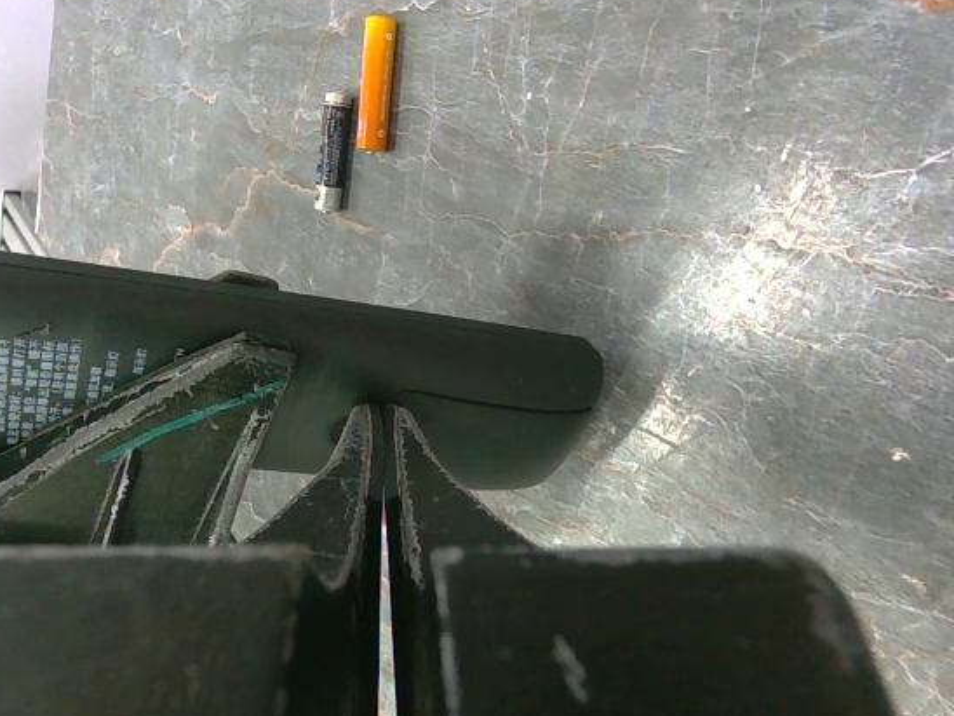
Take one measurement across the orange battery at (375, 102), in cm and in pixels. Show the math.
Real size ≈ 4.2 cm
Opposite edges: (372, 151), (381, 17)
Apparent size = √((381 − 372)² + (151 − 17)²) = 134 px
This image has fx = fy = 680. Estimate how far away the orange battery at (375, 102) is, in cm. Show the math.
Depth = focal length × real size / apparent size = 680 × 4.2 / 134 = 21.3 cm
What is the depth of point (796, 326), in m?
0.148
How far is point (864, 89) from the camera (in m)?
0.135
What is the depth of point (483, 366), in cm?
15.1
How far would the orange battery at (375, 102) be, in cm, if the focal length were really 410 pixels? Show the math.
Depth = focal length × real size / apparent size = 410 × 4.2 / 134 = 12.9 cm
